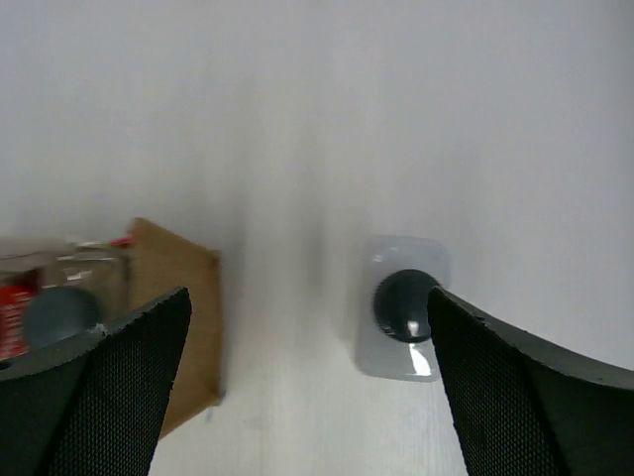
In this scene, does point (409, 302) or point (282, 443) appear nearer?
point (409, 302)

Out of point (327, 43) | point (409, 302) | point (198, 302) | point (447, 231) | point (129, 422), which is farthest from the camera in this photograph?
point (327, 43)

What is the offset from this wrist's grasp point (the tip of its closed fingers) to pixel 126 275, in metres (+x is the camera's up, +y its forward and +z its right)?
(0.002, 0.061, -0.100)

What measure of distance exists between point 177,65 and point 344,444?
1.345 ft

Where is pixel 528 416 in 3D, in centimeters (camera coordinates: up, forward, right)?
(-3.7, 8.1, 4.5)

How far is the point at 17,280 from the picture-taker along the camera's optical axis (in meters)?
0.210

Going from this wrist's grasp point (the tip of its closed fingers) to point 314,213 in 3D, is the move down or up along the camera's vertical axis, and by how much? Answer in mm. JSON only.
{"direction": "up", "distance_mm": 47}

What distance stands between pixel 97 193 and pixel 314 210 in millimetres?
218

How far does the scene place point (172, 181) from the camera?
38.6 cm

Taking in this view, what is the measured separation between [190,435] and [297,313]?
5.62 inches

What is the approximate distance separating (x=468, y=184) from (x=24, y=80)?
47.8 cm

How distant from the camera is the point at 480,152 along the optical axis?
0.386 meters

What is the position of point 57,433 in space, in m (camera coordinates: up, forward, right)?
(-0.036, 0.073, -0.049)

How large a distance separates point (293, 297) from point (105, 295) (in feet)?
0.607

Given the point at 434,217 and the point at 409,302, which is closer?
the point at 409,302

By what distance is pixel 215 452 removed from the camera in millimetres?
339

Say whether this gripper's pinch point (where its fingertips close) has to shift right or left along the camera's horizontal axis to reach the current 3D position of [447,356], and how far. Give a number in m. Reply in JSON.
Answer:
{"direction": "right", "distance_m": 0.047}

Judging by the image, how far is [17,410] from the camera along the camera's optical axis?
0.062 metres

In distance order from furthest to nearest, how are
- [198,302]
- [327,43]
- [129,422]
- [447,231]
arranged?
1. [327,43]
2. [447,231]
3. [198,302]
4. [129,422]

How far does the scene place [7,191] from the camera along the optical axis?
38.7 cm

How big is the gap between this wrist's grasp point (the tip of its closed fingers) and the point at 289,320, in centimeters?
21.7

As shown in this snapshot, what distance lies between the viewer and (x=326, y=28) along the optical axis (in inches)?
16.39

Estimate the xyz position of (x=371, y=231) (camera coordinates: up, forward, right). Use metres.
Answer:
(0.009, 0.372, 0.053)

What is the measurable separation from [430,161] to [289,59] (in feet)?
0.599

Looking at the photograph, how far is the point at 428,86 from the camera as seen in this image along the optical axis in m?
0.401

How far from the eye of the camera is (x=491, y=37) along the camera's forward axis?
0.411 m

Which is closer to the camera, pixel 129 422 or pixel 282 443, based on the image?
pixel 129 422
